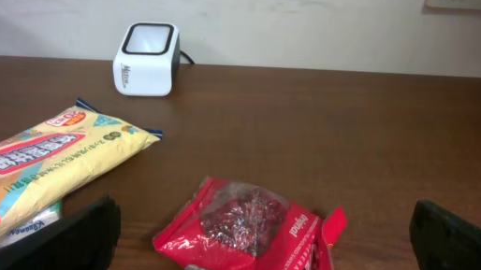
Checking the packet seen at <24, 173> against the red bag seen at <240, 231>, the one nearer my gripper is the red bag.
